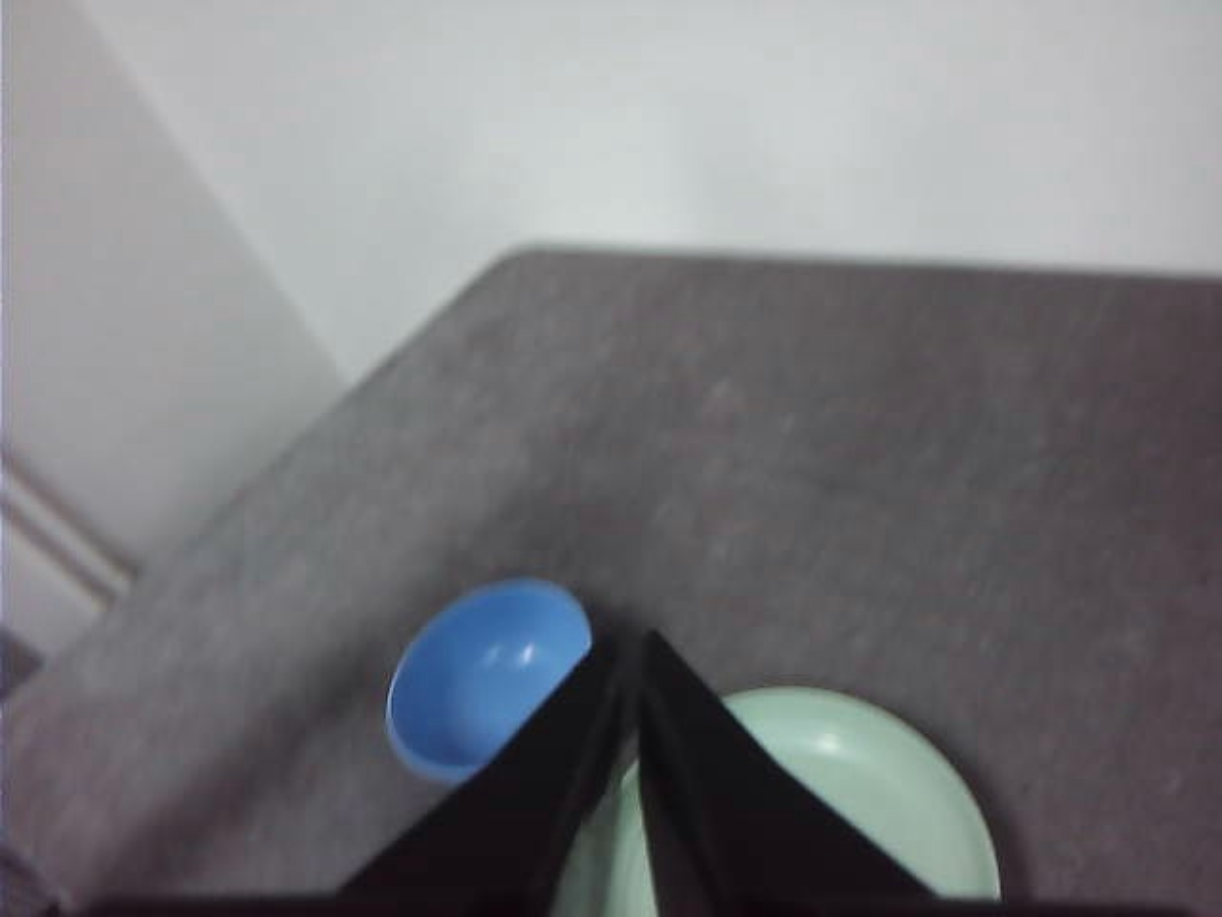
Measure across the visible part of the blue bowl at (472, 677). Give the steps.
True size ≈ 13.8 cm
Opposite edges: (401, 757), (555, 584)
Size in the image = √((555 − 401)² + (757 − 584)²) = 232 px
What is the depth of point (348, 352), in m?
1.586
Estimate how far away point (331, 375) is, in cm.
163.6
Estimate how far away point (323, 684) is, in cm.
64.0
